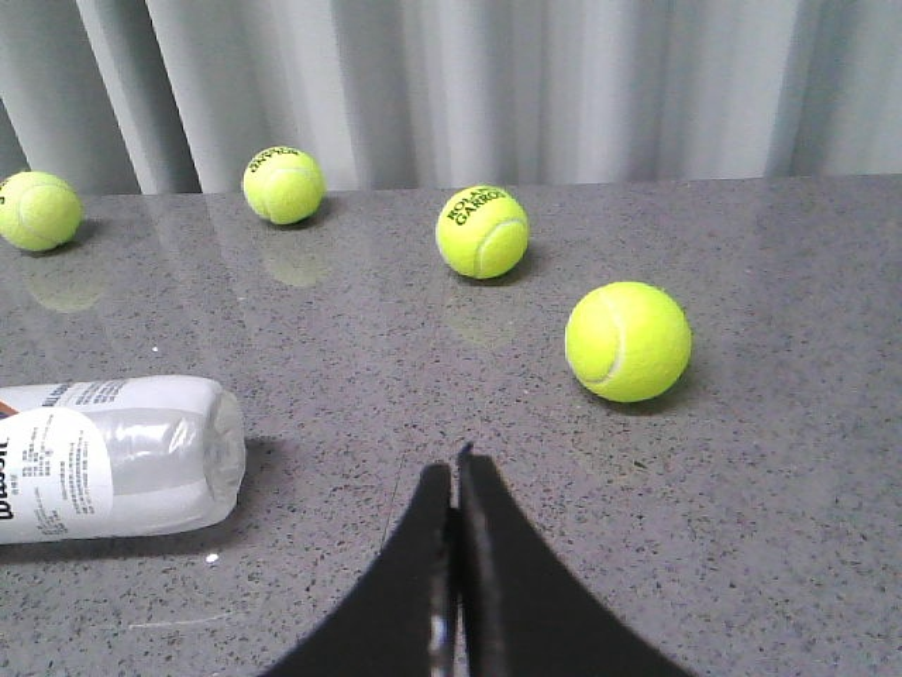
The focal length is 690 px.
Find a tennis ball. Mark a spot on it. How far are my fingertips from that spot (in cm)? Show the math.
Where the fingertips would meet: at (464, 512), depth ≈ 11.7 cm
Tennis ball: at (627, 337), depth ≈ 35.8 cm
Ahead = object depth − fingertip depth = 35.8 − 11.7 = 24.1 cm
Right of the fingertips ≈ 9.0 cm
Down from the fingertips ≈ -2.4 cm
Total distance = √(ahead² + right² + down²) = √(24.1² + 9.0² + (-2.4)²) = 25.8 cm
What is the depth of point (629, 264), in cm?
51.8
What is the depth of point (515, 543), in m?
0.085
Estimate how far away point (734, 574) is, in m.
0.298
